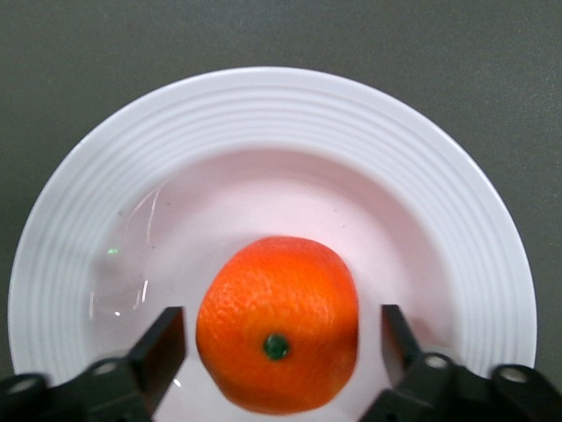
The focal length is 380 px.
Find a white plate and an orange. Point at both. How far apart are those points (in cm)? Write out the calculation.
White plate: pixel (223, 159), depth ≈ 16.3 cm
Orange: pixel (278, 321), depth ≈ 12.9 cm
Difference across the image ≈ 6.3 cm
Depth difference = 16.3 - 12.9 = 3.4 cm
Straight-line distance = √(difference across the image² + depth difference²) = √(6.3² + 3.4²) = 7.2 cm
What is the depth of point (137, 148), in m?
0.15
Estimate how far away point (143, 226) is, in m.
0.17
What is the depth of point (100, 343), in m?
0.17
